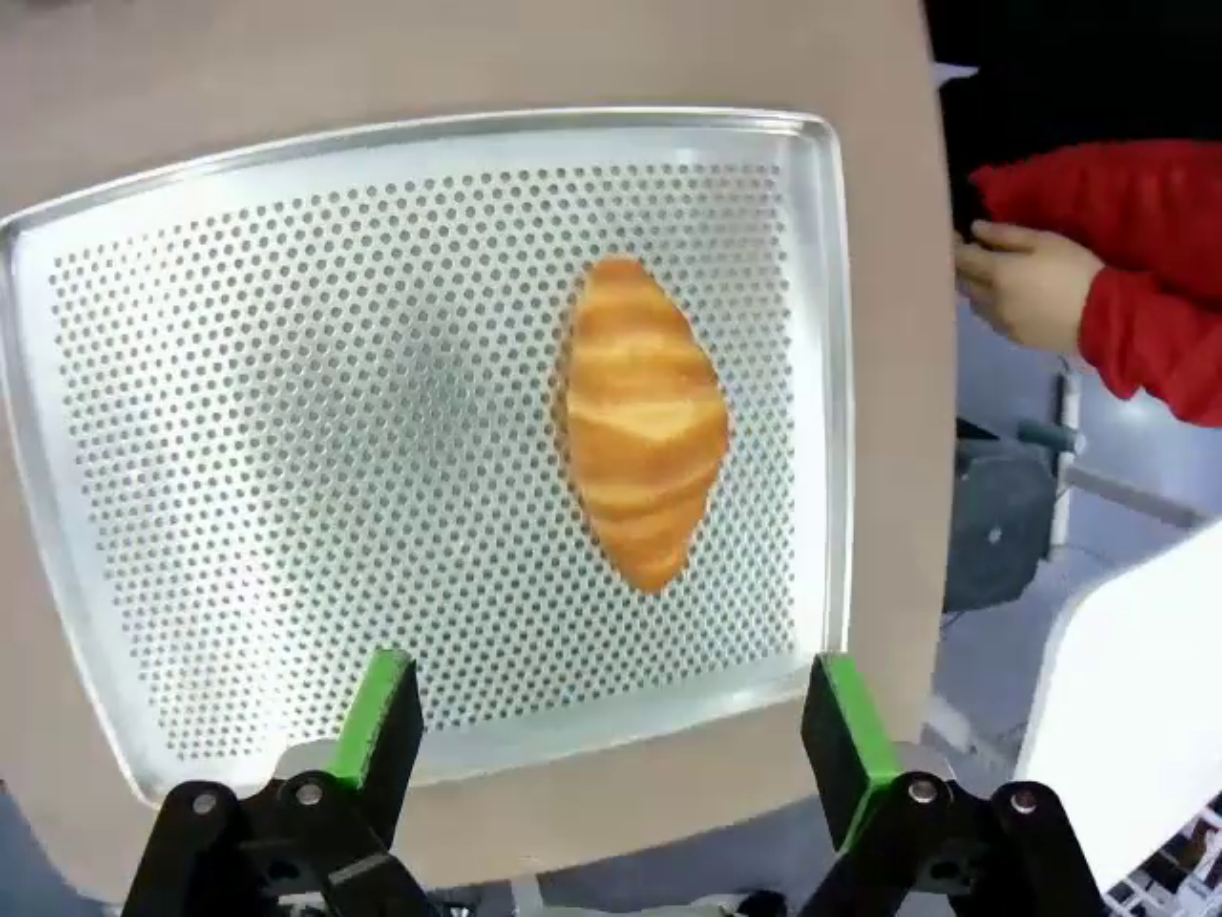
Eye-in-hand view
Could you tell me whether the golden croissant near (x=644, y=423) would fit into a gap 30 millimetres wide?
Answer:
Nope.
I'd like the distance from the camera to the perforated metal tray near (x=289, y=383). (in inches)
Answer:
10.7 inches.
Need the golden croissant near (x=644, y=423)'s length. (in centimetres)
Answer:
14.3 centimetres.
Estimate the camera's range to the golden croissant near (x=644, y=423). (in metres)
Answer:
0.267 metres.
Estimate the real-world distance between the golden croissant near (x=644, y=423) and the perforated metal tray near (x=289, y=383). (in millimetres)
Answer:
152 millimetres.
